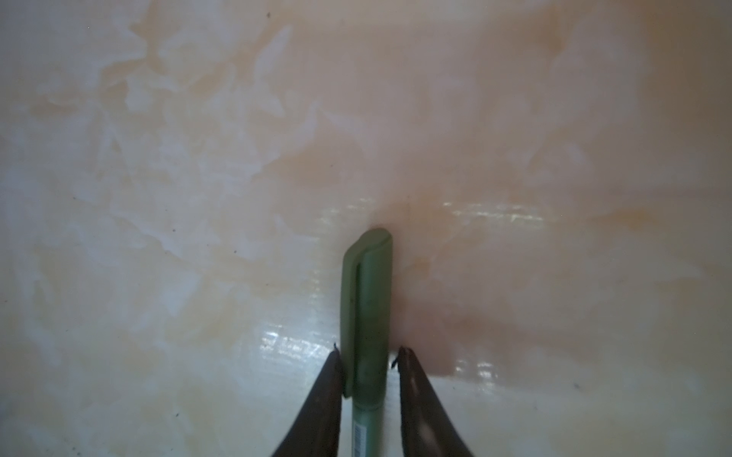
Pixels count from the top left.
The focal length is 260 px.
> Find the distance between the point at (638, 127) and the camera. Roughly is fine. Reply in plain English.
Roughly 7 centimeters.
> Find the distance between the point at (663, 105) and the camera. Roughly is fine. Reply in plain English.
Roughly 7 centimeters.
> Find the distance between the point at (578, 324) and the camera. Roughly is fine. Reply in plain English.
Roughly 9 centimeters.
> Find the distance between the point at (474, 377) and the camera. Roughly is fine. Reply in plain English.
Roughly 9 centimeters.
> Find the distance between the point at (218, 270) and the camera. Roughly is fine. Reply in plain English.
Roughly 10 centimeters.
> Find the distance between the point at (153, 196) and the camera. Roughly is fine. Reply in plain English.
Roughly 10 centimeters.
